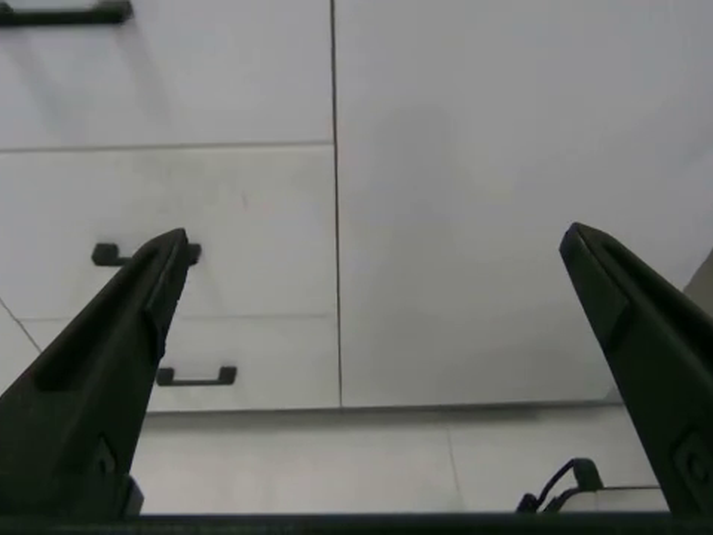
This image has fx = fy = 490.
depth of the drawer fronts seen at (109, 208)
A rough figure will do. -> Roughly 44 centimetres.
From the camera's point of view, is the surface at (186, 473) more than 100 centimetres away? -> No.
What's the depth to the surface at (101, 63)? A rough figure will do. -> Roughly 35 centimetres.
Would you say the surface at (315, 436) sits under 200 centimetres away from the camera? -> Yes.
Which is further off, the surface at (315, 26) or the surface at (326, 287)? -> The surface at (326, 287).
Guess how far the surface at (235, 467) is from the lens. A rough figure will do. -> Roughly 72 centimetres.
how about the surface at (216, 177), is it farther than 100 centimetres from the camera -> No.
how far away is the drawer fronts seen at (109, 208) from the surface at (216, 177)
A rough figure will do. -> Roughly 11 centimetres.
